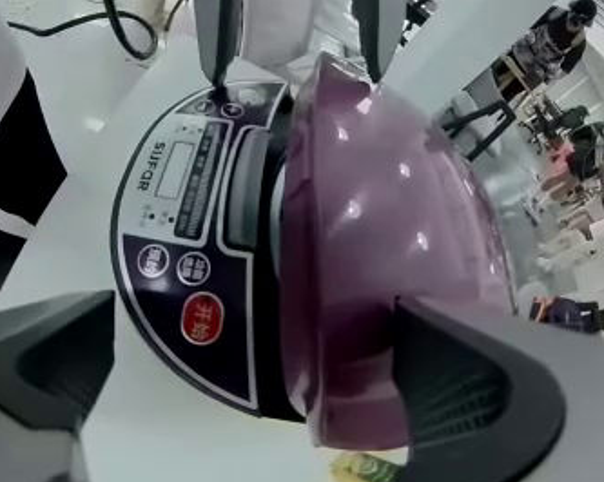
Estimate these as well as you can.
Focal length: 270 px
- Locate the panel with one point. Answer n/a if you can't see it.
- [189, 234]
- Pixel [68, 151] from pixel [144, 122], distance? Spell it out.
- thirty-seven inches
